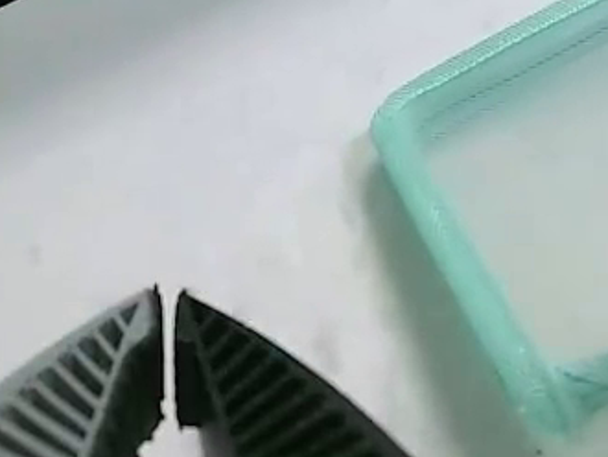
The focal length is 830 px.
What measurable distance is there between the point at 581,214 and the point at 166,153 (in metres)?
0.152

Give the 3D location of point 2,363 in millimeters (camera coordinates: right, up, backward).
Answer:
(-103, -46, -280)

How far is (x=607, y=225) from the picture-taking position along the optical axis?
0.814 ft

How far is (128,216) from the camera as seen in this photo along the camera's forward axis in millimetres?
306

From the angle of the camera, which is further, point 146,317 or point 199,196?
point 199,196

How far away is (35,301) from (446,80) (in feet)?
0.538

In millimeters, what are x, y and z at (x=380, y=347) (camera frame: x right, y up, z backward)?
(21, -33, -244)

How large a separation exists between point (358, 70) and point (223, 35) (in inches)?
2.83

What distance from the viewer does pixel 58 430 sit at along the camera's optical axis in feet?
0.323

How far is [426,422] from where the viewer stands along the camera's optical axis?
0.228m

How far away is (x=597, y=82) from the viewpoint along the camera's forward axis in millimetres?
282

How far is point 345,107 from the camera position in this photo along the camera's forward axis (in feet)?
1.007

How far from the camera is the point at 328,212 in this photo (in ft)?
0.916

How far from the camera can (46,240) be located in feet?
1.017

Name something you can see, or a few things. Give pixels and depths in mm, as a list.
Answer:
- pouch [450, 247]: 248 mm

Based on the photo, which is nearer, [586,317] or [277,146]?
[586,317]

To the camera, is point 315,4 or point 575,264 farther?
point 315,4

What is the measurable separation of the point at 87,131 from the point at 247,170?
0.084m
